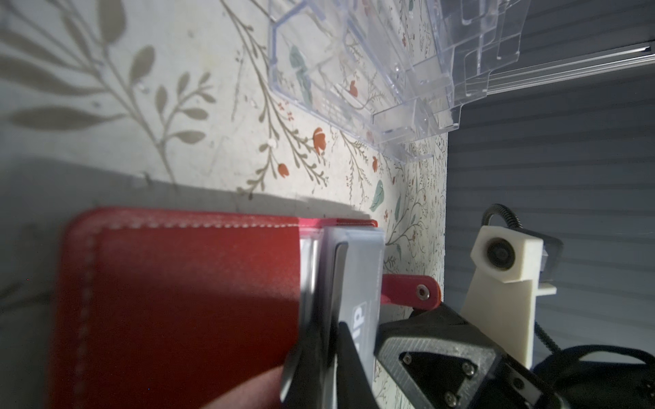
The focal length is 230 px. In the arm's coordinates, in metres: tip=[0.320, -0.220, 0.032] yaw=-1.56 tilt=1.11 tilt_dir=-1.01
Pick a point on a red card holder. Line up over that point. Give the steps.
Red card holder: at (178, 287)
Where the gripper would land: (298, 325)
Gap right in the picture ~ -0.056 m
Gap up in the picture ~ 0.033 m
Picture right, in the arm's axes = (cos(yaw), sin(yaw)) = (cos(-1.56), sin(-1.56)) = (0.011, -1.000)
Picture up, in the arm's axes = (-sin(yaw), cos(yaw)) = (1.000, 0.011)
Move = gap right * picture right + gap up * picture up = -0.056 * (0.011, -1.000) + 0.033 * (1.000, 0.011) = (0.032, 0.056) m
Goal = tip + move = (0.320, -0.220) + (0.032, 0.056) = (0.352, -0.164) m
Length of the move = sqrt(0.032**2 + 0.056**2) = 0.064 m
Lined up already (within 0.02 m)? 0.064 >= 0.02, so no
